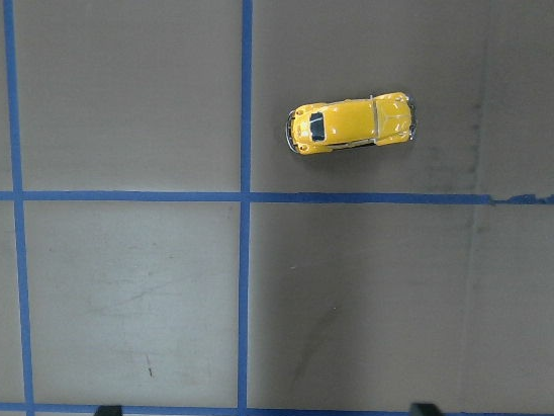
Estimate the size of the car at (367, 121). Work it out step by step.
Actual size ≈ 11.9 cm
Opposite edges: (286, 132), (414, 115)
Apparent size = √((414 − 286)² + (132 − 115)²) = 129 px
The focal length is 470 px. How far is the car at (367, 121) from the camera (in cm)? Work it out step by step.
Depth = focal length × actual size ÷ apparent size = 470 × 11.9 ÷ 129 = 43.4 cm
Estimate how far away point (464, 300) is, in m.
0.496
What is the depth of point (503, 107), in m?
0.466
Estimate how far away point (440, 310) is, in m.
0.498
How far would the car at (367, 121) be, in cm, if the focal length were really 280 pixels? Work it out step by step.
Depth = focal length × actual size ÷ apparent size = 280 × 11.9 ÷ 129 = 25.8 cm
